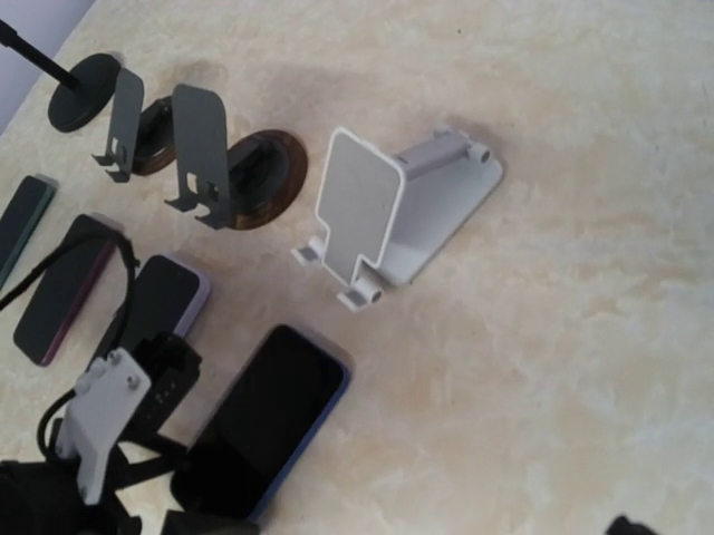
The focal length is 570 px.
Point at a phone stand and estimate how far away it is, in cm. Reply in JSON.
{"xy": [387, 212], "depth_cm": 31.8}
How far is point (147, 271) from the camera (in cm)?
45.9
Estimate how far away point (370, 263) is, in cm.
34.1
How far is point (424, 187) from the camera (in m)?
0.394
